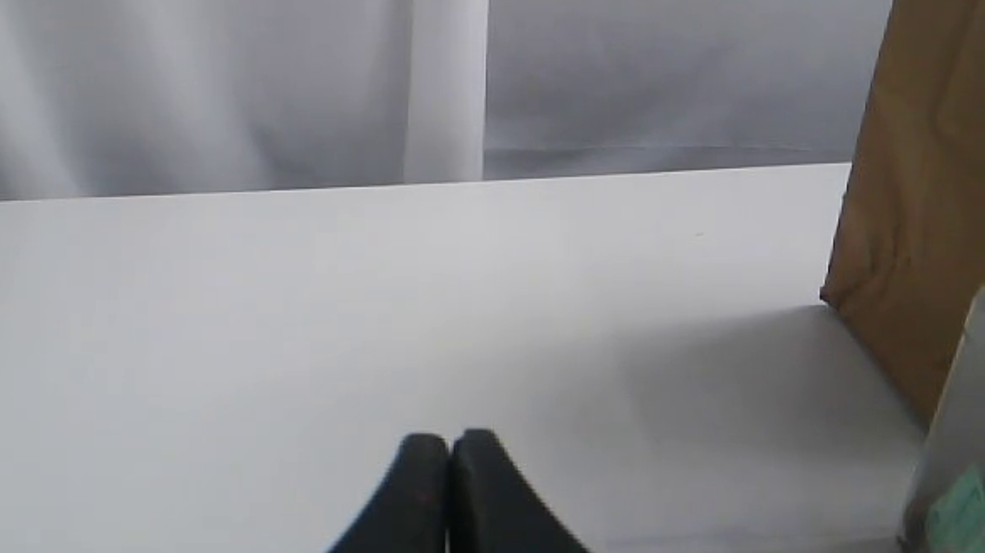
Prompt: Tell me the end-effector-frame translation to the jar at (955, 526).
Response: 172 mm to the right, 99 mm down, 139 mm forward

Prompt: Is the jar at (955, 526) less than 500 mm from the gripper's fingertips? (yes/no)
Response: yes

